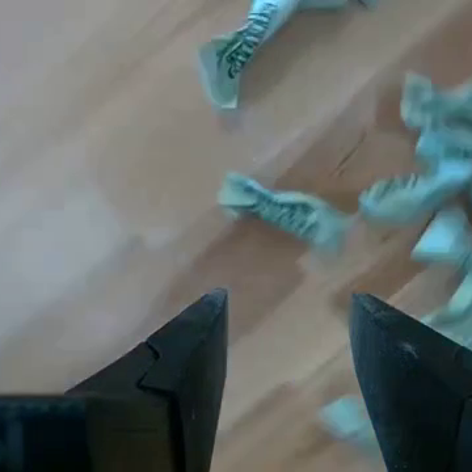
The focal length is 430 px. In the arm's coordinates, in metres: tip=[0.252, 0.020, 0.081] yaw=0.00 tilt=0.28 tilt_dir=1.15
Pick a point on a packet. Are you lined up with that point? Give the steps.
Packet: at (285, 214)
Going straight down, the gripper lands at: (256, 263)
Offset right in the picture ≈ 0.012 m
Offset up in the picture ≈ 0.023 m
Picture right, in the arm's axes = (cos(yaw), sin(yaw)) = (cos(0.00), sin(0.00)) = (1.000, 0.000)
Picture up, in the arm's axes = (-sin(yaw), cos(yaw)) = (0.000, 1.000)
Move = offset right * picture right + offset up * picture up = 0.012 * (1.000, 0.000) + 0.023 * (0.000, 1.000) = (0.012, 0.023) m
Target = tip + move = (0.252, 0.020) + (0.012, 0.023) = (0.264, 0.043) m
Length of the move = sqrt(0.012^2 + 0.023^2) = 0.026 m
Lined up (within 0.02 m)? 0.026 >= 0.02, so no
